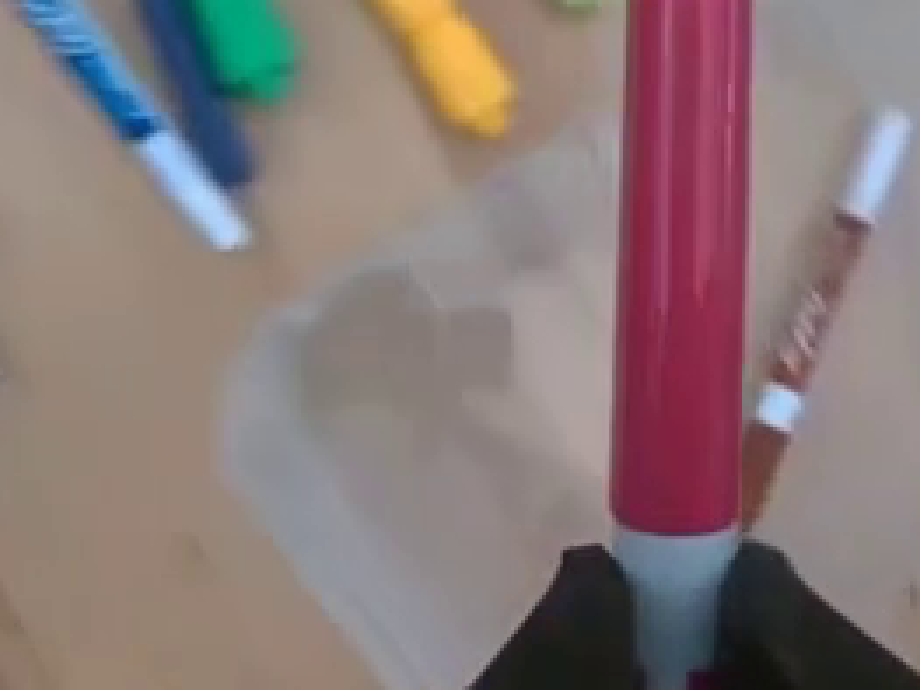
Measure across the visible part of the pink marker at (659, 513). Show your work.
True span: about 1.1 cm
Opposite edges: (614, 512), (736, 516)
Span in the image = sqrt((736 - 614)^2 + (516 - 512)^2) = 122 px
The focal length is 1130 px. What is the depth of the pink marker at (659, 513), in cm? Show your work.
Distance from the camera = focal length * true span / span in the image = 1130 * 1.1 / 122 = 10.2 cm
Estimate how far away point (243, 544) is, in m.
0.26
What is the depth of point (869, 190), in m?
0.30
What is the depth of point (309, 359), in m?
0.28
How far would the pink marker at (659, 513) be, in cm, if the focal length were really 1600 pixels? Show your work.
Distance from the camera = focal length * true span / span in the image = 1600 * 1.1 / 122 = 14.4 cm
